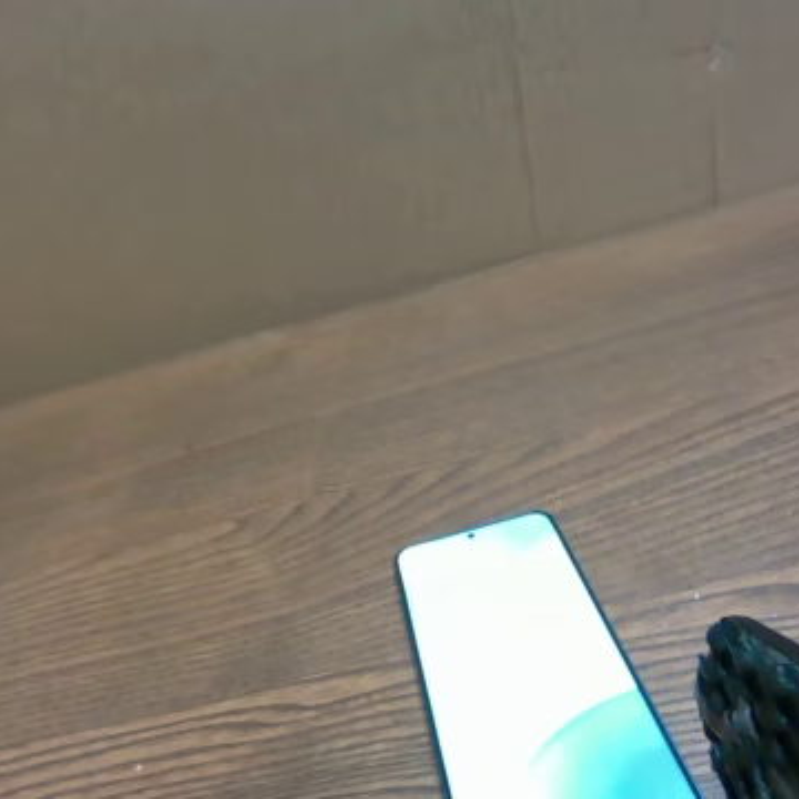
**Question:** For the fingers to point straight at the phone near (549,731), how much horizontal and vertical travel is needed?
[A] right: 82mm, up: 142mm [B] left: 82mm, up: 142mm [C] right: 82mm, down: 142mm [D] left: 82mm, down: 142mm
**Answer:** [C]

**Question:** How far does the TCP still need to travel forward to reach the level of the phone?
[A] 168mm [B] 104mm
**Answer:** [B]

